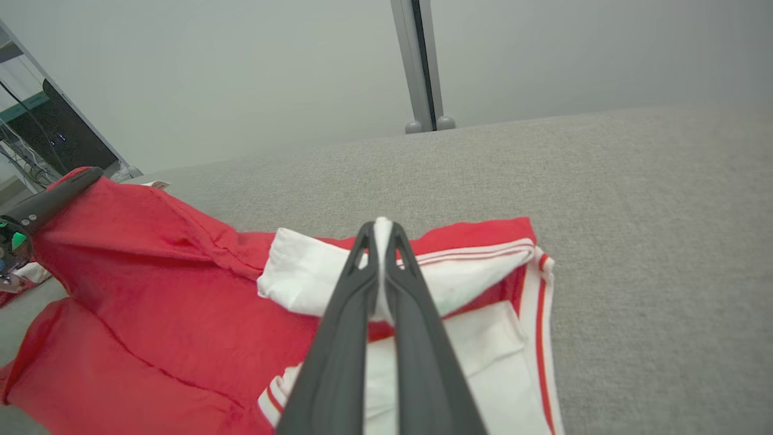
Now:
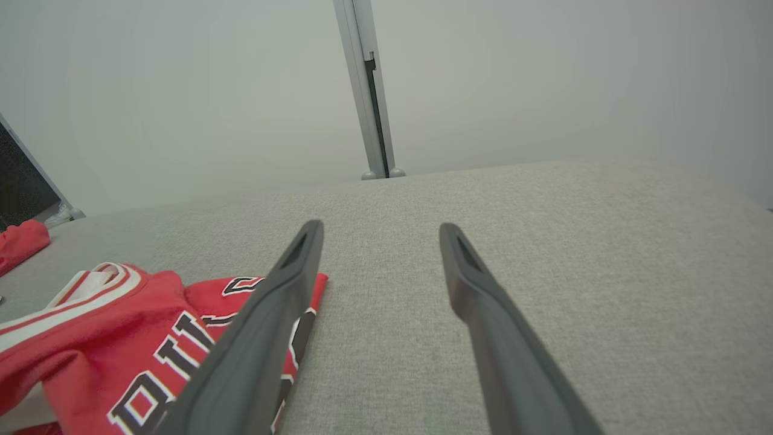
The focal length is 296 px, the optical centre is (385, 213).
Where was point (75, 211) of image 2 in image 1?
[132, 169]
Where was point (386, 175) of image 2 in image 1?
[433, 125]
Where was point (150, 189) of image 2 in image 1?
[195, 146]
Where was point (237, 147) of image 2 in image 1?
[274, 99]
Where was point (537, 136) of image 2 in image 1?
[619, 74]
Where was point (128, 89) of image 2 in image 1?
[161, 41]
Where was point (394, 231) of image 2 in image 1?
[449, 199]
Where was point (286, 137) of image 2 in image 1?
[324, 86]
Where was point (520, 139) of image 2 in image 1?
[597, 77]
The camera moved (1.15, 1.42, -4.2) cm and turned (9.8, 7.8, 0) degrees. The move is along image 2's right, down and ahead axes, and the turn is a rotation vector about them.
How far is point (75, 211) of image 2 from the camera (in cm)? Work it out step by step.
Match in image 1: (132, 169)
Lens distortion: too large to triangulate
Depth ≈ 91.8 cm
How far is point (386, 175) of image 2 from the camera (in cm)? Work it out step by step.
Match in image 1: (433, 125)
Lens distortion: small
With the camera's turn undone = (433, 125) rotated by (-9.8, -7.8, 0) degrees = (391, 179)
Disparity in x = 391 - 386 = 5 px, too small to triangulate
Depth ≈ 75.2 cm
